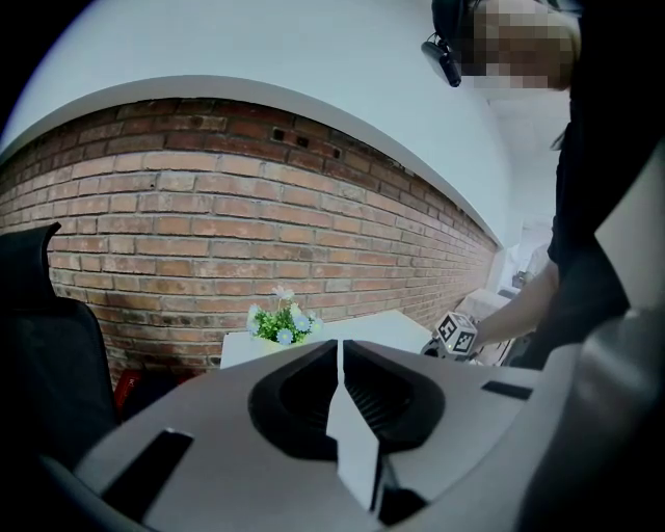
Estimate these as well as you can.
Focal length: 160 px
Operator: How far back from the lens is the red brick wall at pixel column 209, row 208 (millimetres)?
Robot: Around 347 mm.
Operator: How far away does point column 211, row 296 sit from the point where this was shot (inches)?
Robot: Around 15.8 in.
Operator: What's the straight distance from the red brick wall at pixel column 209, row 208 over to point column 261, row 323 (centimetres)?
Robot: Around 33.7 cm.
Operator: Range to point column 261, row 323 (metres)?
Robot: Around 0.334 m.
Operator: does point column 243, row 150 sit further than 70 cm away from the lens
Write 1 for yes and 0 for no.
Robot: 0
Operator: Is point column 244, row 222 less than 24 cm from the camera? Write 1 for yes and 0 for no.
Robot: 0
